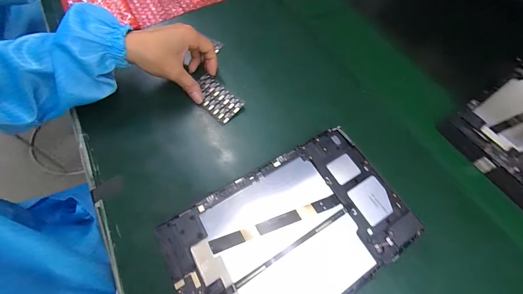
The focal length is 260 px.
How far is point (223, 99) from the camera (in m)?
0.367
